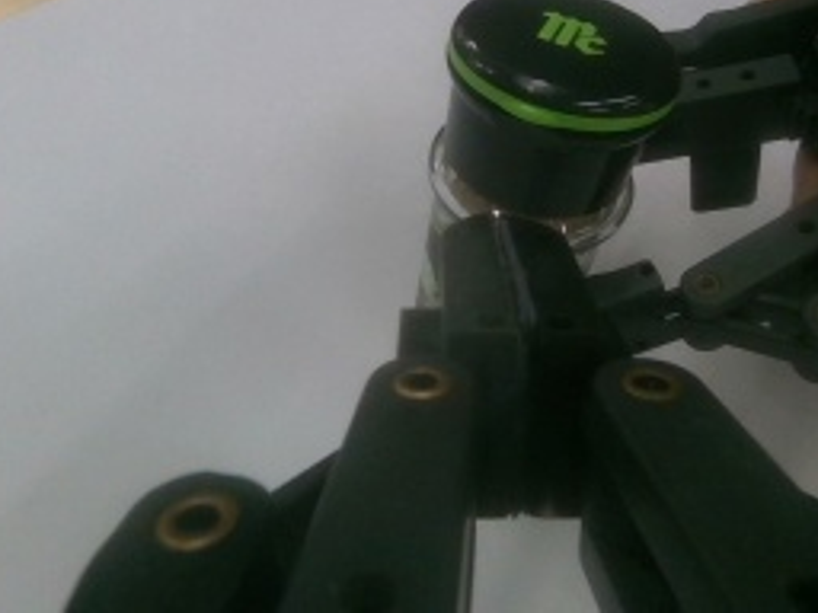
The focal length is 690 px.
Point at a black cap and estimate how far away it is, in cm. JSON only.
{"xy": [560, 62], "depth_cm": 11.4}
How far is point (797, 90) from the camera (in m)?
0.159
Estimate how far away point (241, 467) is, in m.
0.170
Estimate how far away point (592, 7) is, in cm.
12.7
